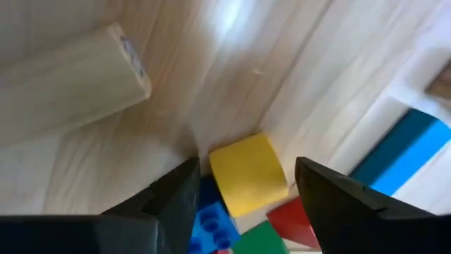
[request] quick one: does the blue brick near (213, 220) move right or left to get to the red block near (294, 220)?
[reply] right
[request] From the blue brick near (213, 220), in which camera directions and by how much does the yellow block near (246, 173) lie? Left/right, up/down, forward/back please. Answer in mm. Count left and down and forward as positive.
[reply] [-15, -24, -8]
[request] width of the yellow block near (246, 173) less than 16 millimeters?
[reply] no
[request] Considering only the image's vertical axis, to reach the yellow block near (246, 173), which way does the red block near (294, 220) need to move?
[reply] up
